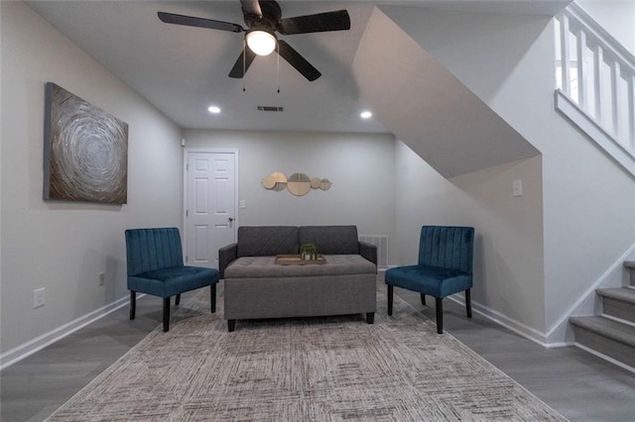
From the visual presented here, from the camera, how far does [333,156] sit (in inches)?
185

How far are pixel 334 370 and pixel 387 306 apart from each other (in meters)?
1.28

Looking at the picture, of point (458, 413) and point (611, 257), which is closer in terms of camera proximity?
point (458, 413)

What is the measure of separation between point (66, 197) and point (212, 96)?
5.97 feet

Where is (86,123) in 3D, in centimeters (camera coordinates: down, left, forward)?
(-78, 206, 239)

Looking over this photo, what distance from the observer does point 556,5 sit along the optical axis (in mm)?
1949

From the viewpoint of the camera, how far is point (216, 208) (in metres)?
4.54

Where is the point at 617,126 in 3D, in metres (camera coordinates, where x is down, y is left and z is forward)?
(-0.68, -2.41, 2.15)

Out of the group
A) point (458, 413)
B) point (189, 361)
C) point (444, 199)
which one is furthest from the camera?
point (444, 199)

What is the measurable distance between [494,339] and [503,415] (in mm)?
951

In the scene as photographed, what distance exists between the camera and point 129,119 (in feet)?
10.1

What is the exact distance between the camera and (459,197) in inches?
120

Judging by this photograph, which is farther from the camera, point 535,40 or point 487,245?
point 487,245

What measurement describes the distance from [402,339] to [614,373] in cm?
128

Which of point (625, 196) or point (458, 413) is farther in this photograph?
point (625, 196)

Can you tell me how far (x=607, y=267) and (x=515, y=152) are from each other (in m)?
1.16

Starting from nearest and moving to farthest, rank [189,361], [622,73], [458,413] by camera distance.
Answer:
[458,413], [189,361], [622,73]

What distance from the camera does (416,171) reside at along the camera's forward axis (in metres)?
4.06

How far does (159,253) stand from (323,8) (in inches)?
106

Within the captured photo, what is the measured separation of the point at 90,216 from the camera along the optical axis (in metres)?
2.51

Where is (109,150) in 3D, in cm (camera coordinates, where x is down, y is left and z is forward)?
(-61, 207, 266)

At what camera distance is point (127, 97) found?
3029 mm

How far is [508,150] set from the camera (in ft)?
7.41
